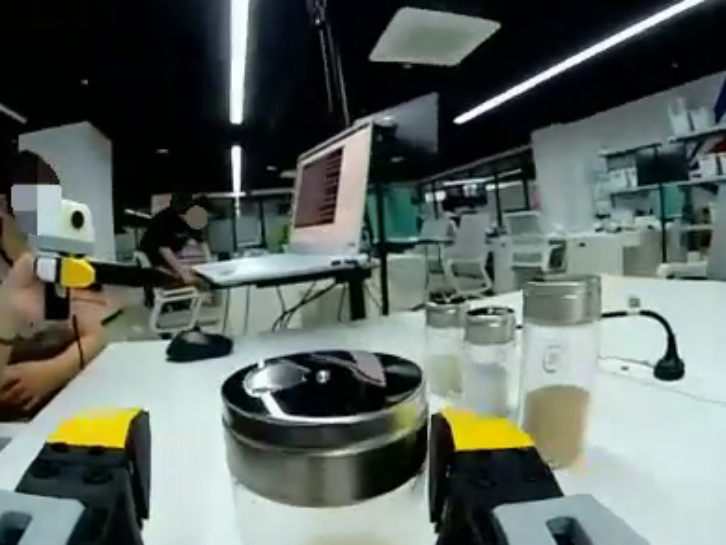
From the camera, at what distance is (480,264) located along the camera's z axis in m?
3.064

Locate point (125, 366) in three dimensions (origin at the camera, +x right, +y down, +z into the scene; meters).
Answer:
(-0.321, 0.139, 0.466)

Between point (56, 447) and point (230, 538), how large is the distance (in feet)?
0.496

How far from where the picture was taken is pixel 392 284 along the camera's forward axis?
86.27 inches

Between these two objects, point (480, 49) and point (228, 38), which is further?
point (480, 49)

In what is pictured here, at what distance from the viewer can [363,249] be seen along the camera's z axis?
67.3 cm

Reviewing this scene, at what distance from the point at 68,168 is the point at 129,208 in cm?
110.4

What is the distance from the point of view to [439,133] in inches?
73.41

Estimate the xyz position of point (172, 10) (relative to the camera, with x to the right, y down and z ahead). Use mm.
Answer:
(-1344, -1953, 2208)

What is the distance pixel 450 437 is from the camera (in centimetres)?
9.6

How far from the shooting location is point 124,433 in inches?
3.11

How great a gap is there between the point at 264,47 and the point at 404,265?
7.796ft

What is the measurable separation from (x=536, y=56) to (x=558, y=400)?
4.297 m

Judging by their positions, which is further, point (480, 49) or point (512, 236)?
point (512, 236)

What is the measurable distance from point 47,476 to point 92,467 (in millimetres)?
11

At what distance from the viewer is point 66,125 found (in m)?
3.589

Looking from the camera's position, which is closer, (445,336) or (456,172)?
(445,336)

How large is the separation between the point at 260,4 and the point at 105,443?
10.256ft

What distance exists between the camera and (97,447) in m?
0.072

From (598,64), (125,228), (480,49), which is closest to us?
(480,49)

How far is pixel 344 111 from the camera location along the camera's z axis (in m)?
0.834

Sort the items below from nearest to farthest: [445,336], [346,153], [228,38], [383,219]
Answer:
[445,336] → [346,153] → [383,219] → [228,38]

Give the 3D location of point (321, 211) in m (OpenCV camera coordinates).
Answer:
(-0.084, -0.125, 0.808)
